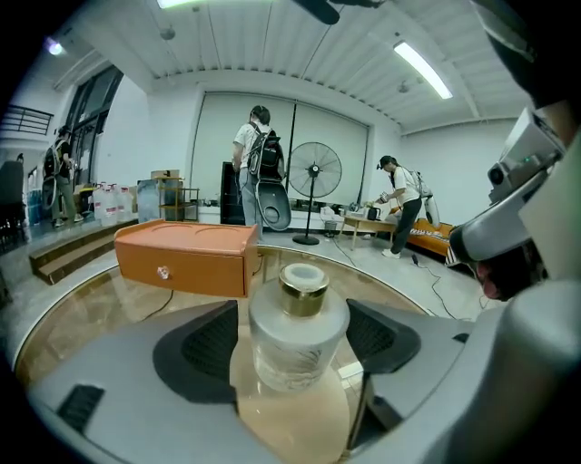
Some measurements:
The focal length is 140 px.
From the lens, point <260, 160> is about 106 cm away.
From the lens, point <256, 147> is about 107 cm away.
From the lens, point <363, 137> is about 257 cm away.
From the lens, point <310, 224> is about 260 cm away.
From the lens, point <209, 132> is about 190 cm away.
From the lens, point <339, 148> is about 253 cm away.
